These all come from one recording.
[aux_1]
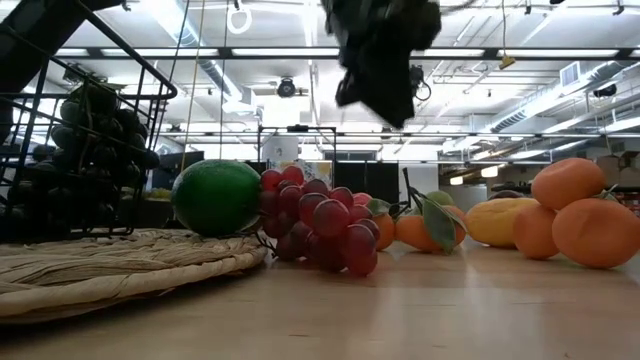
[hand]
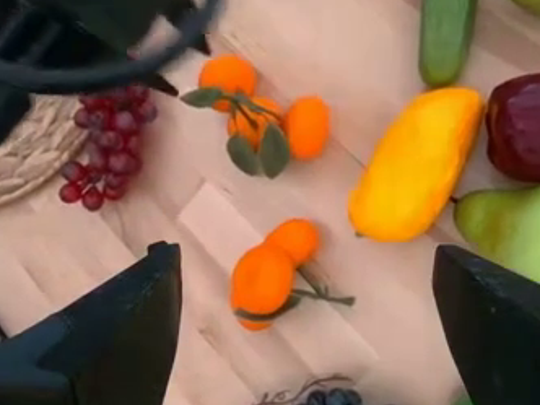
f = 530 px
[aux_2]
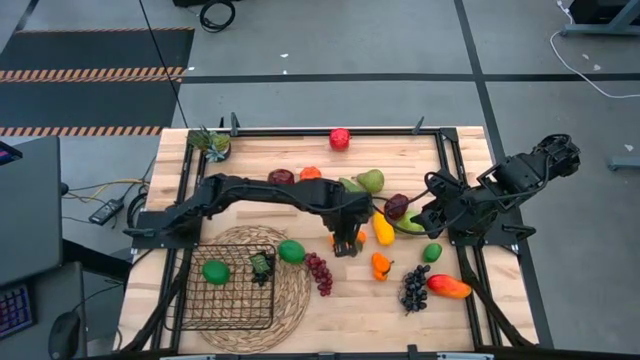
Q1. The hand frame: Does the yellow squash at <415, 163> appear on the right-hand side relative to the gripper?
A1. Yes.

